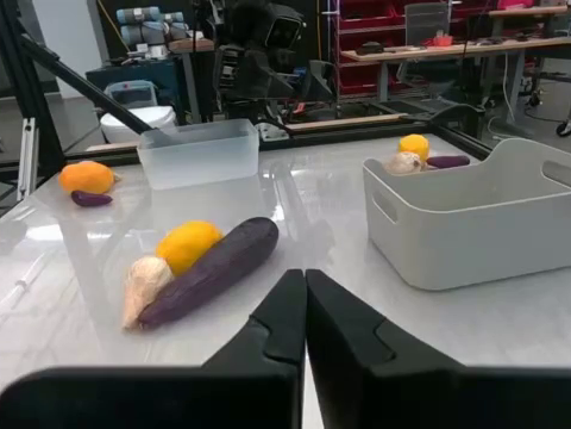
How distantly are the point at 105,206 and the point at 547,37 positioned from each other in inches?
153.05

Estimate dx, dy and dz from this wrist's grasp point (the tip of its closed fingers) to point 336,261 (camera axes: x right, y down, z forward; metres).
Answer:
(0.043, 0.027, 0.275)

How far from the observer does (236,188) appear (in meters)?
0.57

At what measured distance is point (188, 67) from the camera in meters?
2.52

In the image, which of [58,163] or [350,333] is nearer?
[350,333]

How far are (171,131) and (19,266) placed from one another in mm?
336

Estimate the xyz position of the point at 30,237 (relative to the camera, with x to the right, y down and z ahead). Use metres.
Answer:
(-0.320, 0.029, 0.467)

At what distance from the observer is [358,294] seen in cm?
33.7

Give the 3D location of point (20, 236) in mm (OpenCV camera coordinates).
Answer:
(-336, 28, 472)

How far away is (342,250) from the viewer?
402 millimetres

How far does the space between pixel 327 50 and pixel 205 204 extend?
3.45m

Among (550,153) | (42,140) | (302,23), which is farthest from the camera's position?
(42,140)

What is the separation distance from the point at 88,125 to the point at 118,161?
396.1 centimetres

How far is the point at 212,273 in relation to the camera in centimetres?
33.9

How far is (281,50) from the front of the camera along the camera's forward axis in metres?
0.53

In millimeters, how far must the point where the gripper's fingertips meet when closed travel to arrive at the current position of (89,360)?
250

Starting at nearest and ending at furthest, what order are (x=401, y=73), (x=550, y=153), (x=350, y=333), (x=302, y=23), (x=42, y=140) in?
(x=350, y=333)
(x=550, y=153)
(x=302, y=23)
(x=42, y=140)
(x=401, y=73)

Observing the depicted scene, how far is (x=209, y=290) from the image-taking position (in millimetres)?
335

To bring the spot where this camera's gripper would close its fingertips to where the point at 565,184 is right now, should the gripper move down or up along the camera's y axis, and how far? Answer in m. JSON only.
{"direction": "up", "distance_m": 0.049}

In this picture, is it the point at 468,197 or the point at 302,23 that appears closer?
the point at 468,197

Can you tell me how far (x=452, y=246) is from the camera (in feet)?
1.01

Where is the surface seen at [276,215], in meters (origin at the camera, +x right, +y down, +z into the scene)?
(-0.012, 0.001, 0.485)

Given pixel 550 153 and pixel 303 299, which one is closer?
pixel 303 299

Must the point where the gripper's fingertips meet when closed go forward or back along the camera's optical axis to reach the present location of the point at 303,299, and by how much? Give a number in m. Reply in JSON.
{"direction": "back", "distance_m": 0.024}

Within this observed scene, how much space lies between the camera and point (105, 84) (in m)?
2.47

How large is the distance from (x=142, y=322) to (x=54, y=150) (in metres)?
0.52

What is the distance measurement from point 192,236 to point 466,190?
1.017 feet
